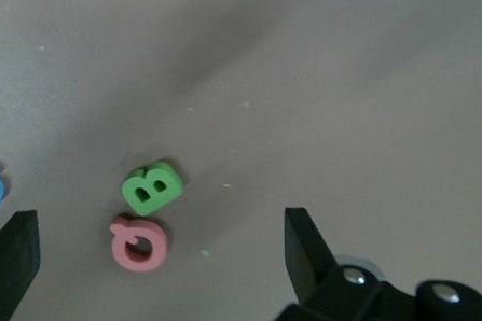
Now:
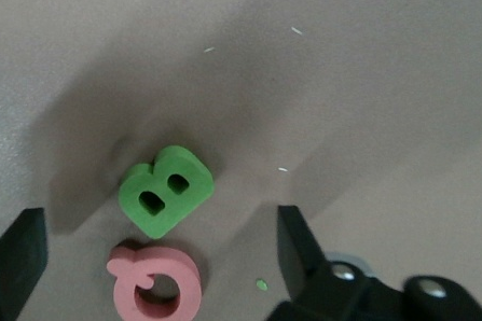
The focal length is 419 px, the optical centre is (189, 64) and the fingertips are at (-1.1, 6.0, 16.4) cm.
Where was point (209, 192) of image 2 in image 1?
[179, 193]
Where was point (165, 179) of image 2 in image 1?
[152, 182]
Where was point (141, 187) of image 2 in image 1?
[136, 185]
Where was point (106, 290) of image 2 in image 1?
[107, 241]
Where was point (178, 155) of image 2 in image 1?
[162, 169]
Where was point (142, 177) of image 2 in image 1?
[138, 179]
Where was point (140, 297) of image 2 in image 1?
[128, 248]
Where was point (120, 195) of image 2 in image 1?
[123, 187]
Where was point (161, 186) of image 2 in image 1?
[149, 186]
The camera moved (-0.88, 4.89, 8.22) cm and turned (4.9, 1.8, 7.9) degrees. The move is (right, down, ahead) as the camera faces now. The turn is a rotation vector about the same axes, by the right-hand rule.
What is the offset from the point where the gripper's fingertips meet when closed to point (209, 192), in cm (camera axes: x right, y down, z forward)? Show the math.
In image 1: (179, 193)
Lens distortion: small
With the camera's turn undone = (179, 193) rotated by (-4.9, -1.8, -7.9) degrees = (186, 234)
Shift in y = 234 - 192 = 42 px
Pixels from centre = 234 - 64 = 170 px
Depth = (focal length * move down - pixels from centre * move ahead) / shift = (419 * 4.89 - 170 * 8.22) / 42 = (2048.91 - 1397.4) / 42 = 651.51 / 42 = 15.5 cm
Right of the camera = (x - centre x) * depth / focal length = (209 - 189) * 15.5 / 419 = 0.7 cm
Down from the camera = (y - centre y) * depth / focal length = (192 - 64) * 15.5 / 419 = 4.7 cm
From the fingertips = (right, down, depth) - fingertips = (0.7, 4.7, 15.5) - (-1.1, 6.0, 16.4) = (1.8, -1.3, -0.9) cm
Would closing now pinch that exact spot? maybe
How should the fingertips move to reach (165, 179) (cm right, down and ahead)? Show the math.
In image 1: (152, 182)
Lens distortion: small
With the camera's turn undone = (152, 182) rotated by (-4.9, -1.8, -7.9) degrees = (157, 227)
Shift in y = 227 - 179 = 48 px
Pixels from centre = 227 - 64 = 163 px
Depth = (focal length * move down - pixels from centre * move ahead) / shift = (419 * 4.89 - 163 * 8.22) / 48 = (2048.91 - 1339.86) / 48 = 709.05 / 48 = 14.8 cm
Right of the camera = (x - centre x) * depth / focal length = (165 - 189) * 14.8 / 419 = -0.8 cm
Down from the camera = (y - centre y) * depth / focal length = (179 - 64) * 14.8 / 419 = 4.1 cm
From the fingertips = (right, down, depth) - fingertips = (-0.8, 4.1, 14.8) - (-1.1, 6.0, 16.4) = (0.3, -1.9, -1.6) cm
Would closing now pinch that exact spot? no
